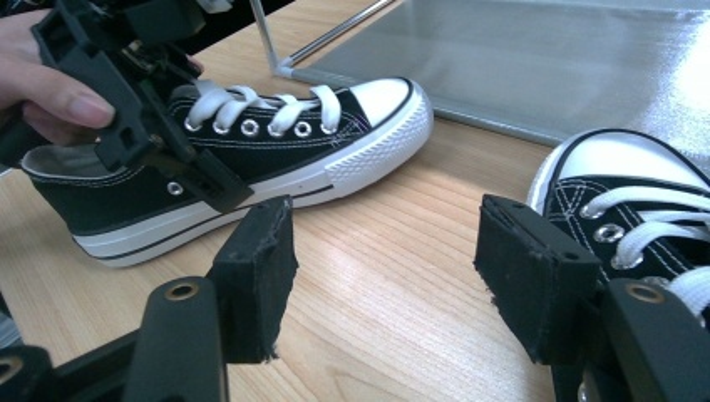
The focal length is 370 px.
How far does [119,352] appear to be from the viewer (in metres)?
0.06

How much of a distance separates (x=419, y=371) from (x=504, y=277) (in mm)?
100

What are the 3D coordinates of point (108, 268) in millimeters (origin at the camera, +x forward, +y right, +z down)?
(247, -168, 47)

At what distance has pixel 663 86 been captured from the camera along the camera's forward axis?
0.882 feet

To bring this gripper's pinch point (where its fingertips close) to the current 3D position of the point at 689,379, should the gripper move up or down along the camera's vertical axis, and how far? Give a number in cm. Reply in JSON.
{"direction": "down", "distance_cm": 1.7}

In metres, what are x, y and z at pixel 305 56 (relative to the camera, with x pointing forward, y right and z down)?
(0.420, -0.056, -0.167)

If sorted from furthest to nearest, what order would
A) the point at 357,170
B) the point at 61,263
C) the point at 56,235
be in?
the point at 56,235
the point at 61,263
the point at 357,170

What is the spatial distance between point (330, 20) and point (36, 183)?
1.272 feet

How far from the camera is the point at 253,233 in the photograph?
0.265 feet

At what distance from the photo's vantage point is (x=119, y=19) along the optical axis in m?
0.18

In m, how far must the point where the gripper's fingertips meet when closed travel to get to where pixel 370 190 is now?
0.14

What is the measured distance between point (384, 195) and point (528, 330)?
174 millimetres

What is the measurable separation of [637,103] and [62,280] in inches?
16.72

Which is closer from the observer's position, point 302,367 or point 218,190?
point 302,367

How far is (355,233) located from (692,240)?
6.14 inches

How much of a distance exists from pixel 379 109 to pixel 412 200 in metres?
0.06

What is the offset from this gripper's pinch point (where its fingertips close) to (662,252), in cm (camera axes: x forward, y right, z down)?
(0.6, 9.2, 1.0)

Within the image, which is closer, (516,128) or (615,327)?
(615,327)

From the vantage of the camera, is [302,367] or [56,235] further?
[56,235]

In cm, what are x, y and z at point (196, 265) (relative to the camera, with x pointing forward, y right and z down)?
(23.4, -10.2, 4.2)

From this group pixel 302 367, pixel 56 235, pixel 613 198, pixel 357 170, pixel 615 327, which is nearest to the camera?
pixel 615 327

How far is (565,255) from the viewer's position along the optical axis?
7.0cm

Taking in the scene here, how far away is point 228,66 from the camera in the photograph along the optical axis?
44.8 centimetres

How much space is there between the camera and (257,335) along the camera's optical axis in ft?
0.24

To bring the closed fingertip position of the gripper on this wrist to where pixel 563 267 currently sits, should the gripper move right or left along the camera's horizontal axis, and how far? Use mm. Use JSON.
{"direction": "right", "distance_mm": 30}

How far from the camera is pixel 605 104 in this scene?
266 mm

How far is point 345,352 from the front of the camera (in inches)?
7.02
